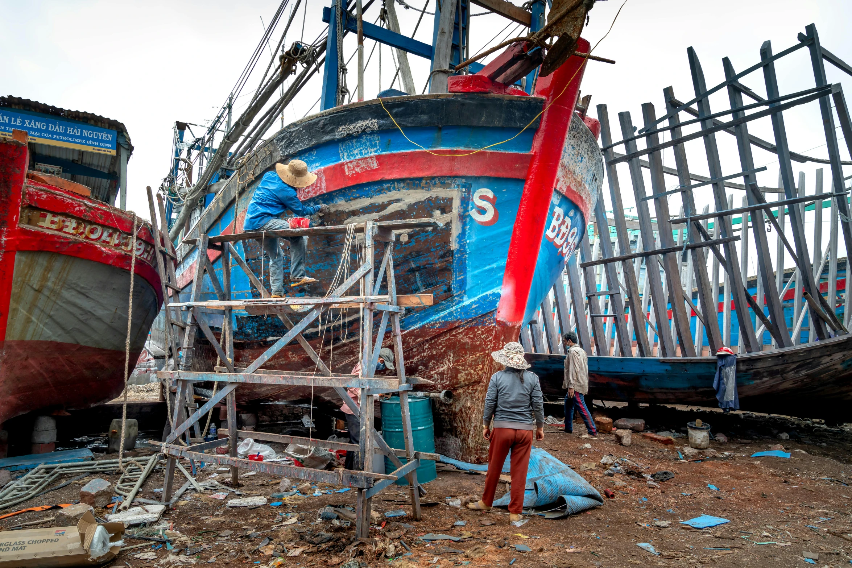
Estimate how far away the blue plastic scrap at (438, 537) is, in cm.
331.2
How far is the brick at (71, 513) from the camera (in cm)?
336.5
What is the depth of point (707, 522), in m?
3.764
